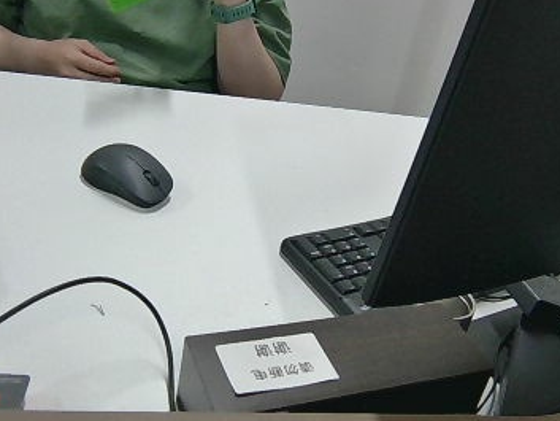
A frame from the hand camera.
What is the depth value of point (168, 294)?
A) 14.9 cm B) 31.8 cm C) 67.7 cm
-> C) 67.7 cm
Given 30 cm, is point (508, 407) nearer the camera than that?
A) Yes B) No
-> B) No
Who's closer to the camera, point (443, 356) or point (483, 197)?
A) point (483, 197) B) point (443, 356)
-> A) point (483, 197)
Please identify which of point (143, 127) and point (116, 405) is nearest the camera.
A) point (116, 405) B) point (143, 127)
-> A) point (116, 405)
